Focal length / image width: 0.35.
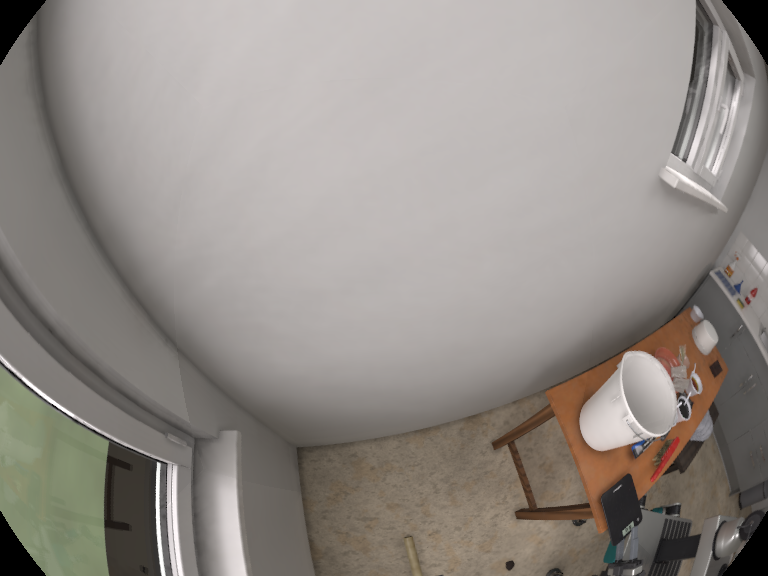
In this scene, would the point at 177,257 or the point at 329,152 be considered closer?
the point at 329,152

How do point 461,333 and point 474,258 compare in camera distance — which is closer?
point 474,258

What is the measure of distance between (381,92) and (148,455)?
31.53 inches

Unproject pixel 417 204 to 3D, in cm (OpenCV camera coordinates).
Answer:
(4.8, -11.8, 36.5)

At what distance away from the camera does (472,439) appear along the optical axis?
1290 millimetres

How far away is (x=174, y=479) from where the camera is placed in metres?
0.377

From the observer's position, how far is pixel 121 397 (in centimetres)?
32.2

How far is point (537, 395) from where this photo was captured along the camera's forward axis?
1446mm

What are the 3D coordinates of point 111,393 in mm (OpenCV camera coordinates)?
(-533, 206, 296)

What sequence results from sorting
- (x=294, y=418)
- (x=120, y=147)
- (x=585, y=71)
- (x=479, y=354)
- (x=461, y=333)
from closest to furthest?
(x=120, y=147) → (x=585, y=71) → (x=461, y=333) → (x=479, y=354) → (x=294, y=418)

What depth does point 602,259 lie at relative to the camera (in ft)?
1.848

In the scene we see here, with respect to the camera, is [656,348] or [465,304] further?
[656,348]

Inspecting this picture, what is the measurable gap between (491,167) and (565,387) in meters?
0.827

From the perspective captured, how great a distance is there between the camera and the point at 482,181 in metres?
0.353

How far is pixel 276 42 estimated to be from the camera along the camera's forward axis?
0.178 metres

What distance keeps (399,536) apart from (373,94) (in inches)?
63.12

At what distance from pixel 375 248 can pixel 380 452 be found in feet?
4.176

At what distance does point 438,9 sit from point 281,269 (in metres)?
0.419

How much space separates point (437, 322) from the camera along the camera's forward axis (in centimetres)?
58.7

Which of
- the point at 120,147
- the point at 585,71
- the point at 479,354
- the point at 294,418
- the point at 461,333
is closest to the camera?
the point at 120,147

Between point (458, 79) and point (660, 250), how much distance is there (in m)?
1.053

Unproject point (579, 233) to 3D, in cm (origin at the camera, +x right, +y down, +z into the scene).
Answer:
(43.1, -12.0, 47.2)

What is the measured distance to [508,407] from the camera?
55.52 inches
